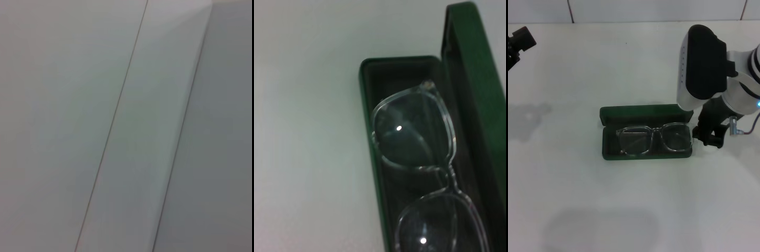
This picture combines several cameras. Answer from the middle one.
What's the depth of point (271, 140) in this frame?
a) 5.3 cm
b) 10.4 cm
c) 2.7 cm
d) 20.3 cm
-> d
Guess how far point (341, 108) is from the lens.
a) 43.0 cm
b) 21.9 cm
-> b
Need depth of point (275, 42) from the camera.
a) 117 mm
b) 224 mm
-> b
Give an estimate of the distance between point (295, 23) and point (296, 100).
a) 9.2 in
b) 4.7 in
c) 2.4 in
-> c
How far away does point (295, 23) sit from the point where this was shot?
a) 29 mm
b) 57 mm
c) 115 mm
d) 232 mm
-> d
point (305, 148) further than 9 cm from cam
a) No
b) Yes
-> b
